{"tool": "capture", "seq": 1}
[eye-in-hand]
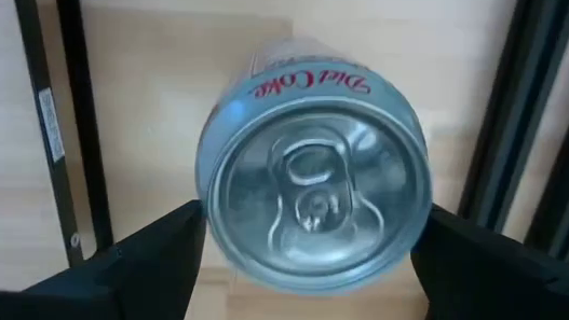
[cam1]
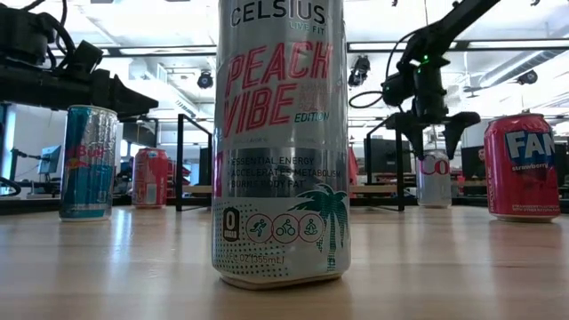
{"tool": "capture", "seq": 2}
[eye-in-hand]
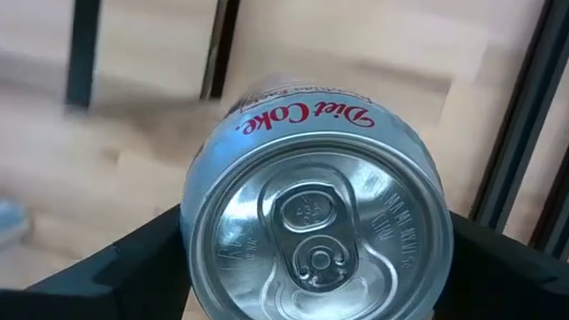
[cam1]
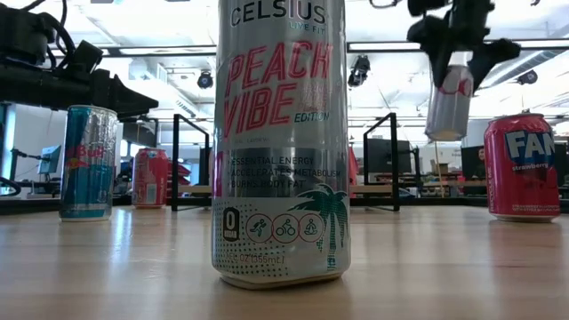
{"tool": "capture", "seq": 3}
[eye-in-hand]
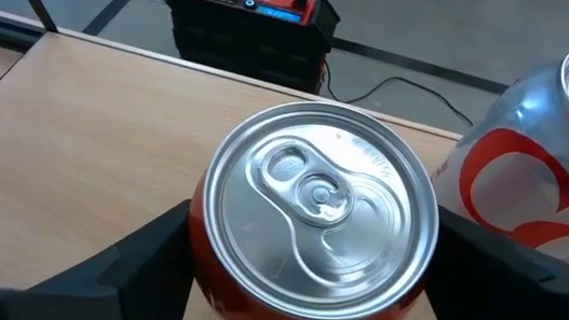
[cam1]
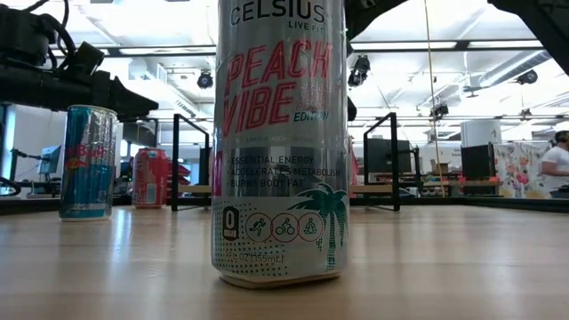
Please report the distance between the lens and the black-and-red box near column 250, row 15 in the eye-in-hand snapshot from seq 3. 1086 millimetres.
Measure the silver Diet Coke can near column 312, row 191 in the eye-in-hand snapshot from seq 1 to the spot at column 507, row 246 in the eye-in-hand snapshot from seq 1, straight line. 45 millimetres.
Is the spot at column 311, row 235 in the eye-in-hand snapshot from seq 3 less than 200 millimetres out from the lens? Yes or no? Yes.
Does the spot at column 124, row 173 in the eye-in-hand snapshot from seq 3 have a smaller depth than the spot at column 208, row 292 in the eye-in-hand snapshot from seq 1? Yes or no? Yes.
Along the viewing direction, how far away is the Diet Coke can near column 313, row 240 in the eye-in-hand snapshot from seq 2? 80 millimetres.
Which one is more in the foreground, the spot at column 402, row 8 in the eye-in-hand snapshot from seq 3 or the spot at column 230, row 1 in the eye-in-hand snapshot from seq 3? The spot at column 230, row 1 in the eye-in-hand snapshot from seq 3.
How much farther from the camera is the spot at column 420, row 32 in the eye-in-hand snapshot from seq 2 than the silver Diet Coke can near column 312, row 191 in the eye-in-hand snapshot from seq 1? 193 millimetres.
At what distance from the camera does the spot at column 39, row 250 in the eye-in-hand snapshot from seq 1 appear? 187 millimetres.
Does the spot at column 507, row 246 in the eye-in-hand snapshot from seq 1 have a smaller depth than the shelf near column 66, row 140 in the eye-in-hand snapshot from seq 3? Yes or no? Yes.
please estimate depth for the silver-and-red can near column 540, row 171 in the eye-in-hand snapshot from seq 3 110 millimetres.
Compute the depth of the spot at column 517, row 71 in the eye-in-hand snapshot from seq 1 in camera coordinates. 188 millimetres.
